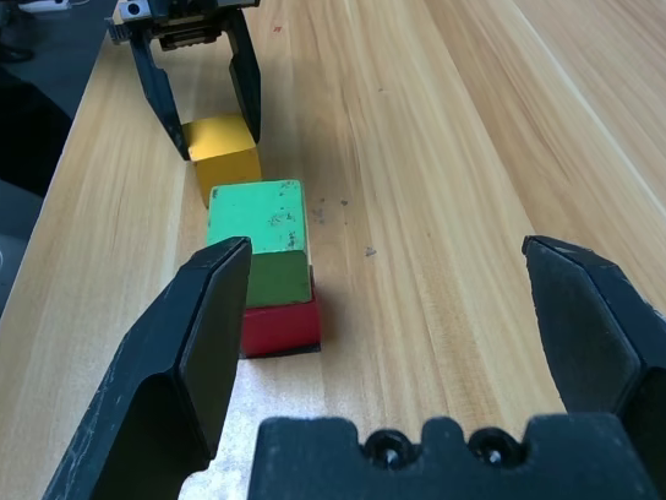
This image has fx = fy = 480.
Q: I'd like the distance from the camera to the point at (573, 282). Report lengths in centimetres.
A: About 9.7 centimeters.
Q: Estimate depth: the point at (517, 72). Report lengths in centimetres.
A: About 40.5 centimeters.
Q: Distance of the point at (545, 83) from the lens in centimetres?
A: About 39.5 centimeters.
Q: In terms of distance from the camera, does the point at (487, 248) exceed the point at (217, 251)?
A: Yes.
